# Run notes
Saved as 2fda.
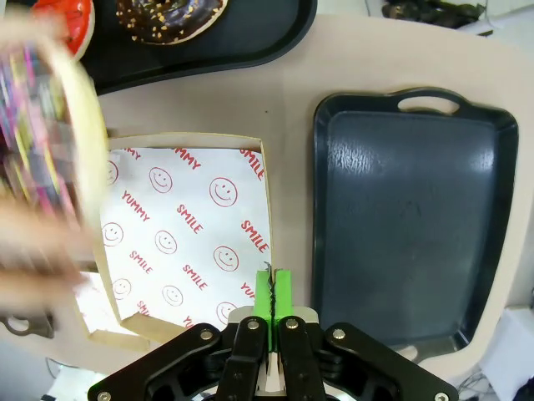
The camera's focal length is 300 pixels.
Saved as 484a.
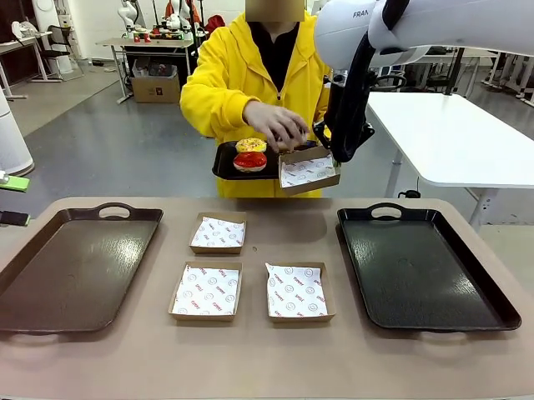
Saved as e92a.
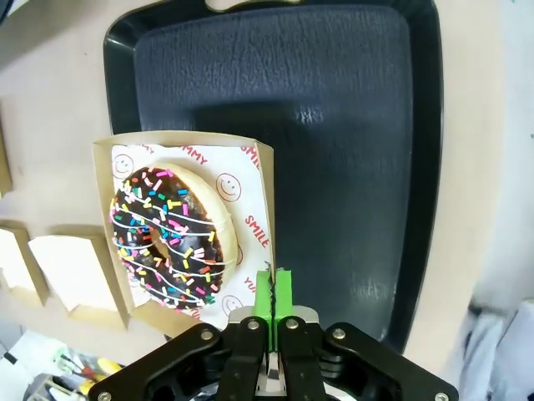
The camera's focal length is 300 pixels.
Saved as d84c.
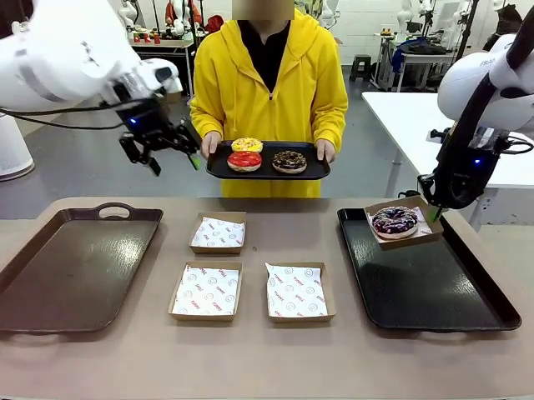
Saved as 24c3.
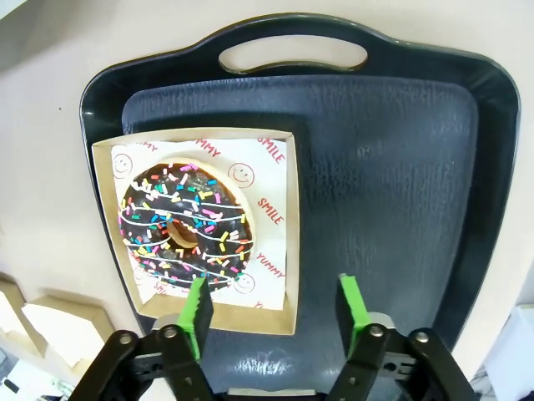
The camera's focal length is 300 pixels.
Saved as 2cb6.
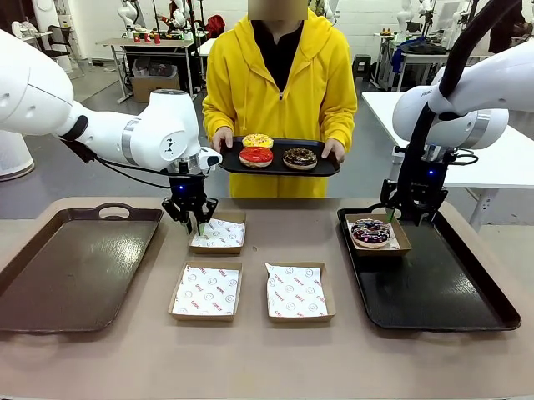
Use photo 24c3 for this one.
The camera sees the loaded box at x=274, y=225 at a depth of 178 mm.
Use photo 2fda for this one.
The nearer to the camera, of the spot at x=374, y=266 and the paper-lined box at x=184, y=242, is the paper-lined box at x=184, y=242.
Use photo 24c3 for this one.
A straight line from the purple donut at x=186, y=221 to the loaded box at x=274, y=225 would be 53 mm long.
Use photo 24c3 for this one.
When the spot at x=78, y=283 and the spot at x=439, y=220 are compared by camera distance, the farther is the spot at x=78, y=283.
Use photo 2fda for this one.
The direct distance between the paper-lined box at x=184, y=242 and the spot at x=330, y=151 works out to 227 mm.
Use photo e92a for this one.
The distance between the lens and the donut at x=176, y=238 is 160 mm.
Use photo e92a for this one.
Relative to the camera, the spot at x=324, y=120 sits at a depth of 244 mm.
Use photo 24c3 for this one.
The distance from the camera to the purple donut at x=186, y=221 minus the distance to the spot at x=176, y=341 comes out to 86 mm.
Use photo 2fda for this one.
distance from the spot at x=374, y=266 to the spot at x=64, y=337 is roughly 596 mm
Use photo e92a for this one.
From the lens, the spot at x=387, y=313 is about 305 mm away.
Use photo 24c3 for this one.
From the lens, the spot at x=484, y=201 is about 173 mm away.
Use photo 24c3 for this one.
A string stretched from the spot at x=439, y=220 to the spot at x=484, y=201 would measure 36 mm.
